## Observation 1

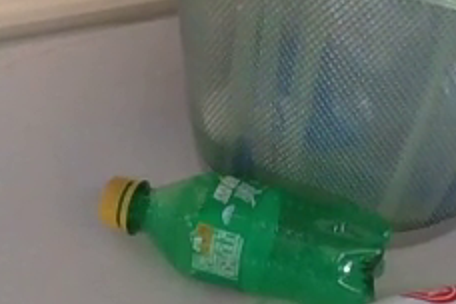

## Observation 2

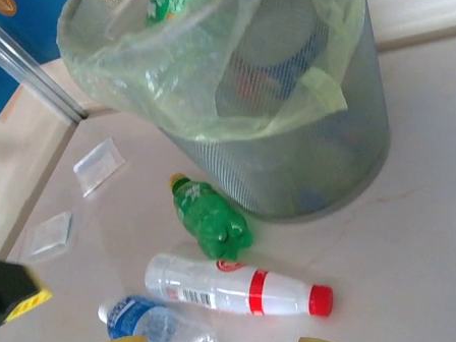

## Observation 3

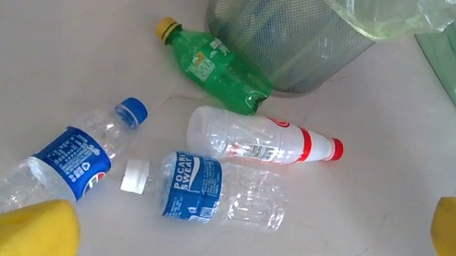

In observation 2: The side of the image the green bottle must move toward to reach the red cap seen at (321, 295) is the right.
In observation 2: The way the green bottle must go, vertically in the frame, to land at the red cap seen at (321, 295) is down.
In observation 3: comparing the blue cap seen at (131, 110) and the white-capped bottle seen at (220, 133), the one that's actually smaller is the blue cap.
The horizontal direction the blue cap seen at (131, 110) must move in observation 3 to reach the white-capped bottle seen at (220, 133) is right.
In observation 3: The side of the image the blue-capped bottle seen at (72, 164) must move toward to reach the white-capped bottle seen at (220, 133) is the right.
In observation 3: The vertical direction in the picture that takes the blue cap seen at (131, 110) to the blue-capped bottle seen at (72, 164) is down.
